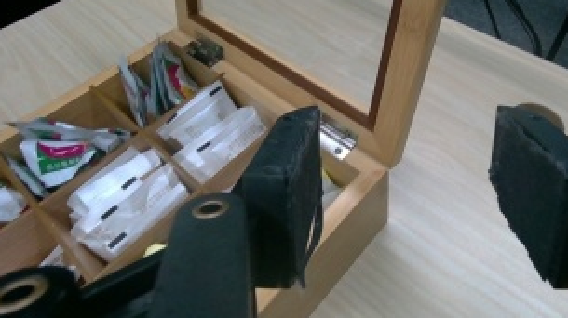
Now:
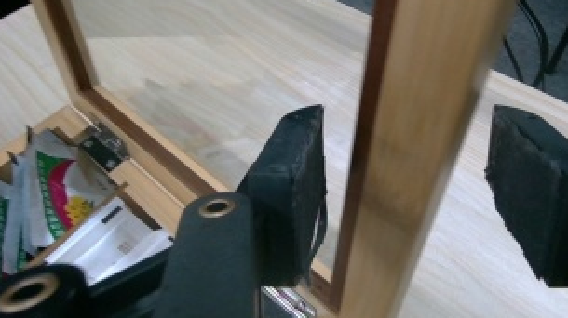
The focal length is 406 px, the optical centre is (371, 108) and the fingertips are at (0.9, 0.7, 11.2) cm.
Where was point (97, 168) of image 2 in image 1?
[201, 67]
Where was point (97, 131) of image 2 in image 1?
[198, 44]
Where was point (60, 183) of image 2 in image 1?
[174, 76]
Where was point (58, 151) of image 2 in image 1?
[171, 57]
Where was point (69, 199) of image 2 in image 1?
[181, 86]
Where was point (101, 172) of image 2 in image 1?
[204, 69]
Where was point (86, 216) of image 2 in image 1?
[195, 93]
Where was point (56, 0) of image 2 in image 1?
out of view
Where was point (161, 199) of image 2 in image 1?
[250, 84]
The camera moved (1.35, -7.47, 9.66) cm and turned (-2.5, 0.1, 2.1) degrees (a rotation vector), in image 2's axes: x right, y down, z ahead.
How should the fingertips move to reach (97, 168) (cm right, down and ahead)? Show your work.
Match in image 1: (201, 67)
Lens distortion: small
Without the rotation = (201, 67) rotated by (2.5, -0.1, -2.1) degrees = (198, 55)
Disparity in y = 55 − 168 = -113 px
Pixels from centre = 55 − 108 = -53 px
Depth = (focal length × move down − pixels from centre × move ahead) / disparity = (406 × (-7.47) − (-53) × 9.66) / (-113) = (-3032.82 − (-511.98)) / (-113) = -2520.84 / (-113) = 22.3 cm
Right of the camera ≈ -15.2 cm
Down from the camera ≈ 3.3 cm
From the fingertips = (right, down, depth) − fingertips = (-15.2, 3.3, 22.3) − (0.9, 0.7, 11.2) = (-16.1, 2.6, 11.1) cm
Between the fingers? no
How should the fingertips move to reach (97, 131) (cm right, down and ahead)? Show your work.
Match in image 1: (198, 44)
Lens distortion: small
Without the rotation = (198, 44) rotated by (2.5, -0.1, -2.1) degrees = (193, 32)
Disparity in y = 32 − 131 = -99 px
Pixels from centre = 32 − 108 = -76 px
Depth = (focal length × move down − pixels from centre × move ahead) / disparity = (406 × (-7.47) − (-76) × 9.66) / (-99) = (-3032.82 − (-734.16)) / (-99) = -2298.66 / (-99) = 23.2 cm
Right of the camera = (x − centre x) × depth / focal length = (97 − 371) × 23.2 / 406 = -15.7 cm
Down from the camera = (y − centre y) × depth / focal length = (131 − 108) × 23.2 / 406 = 1.3 cm
From the fingertips = (right, down, depth) − fingertips = (-15.7, 1.3, 23.2) − (0.9, 0.7, 11.2) = (-16.6, 0.6, 12.0) cm
Between the fingers? no
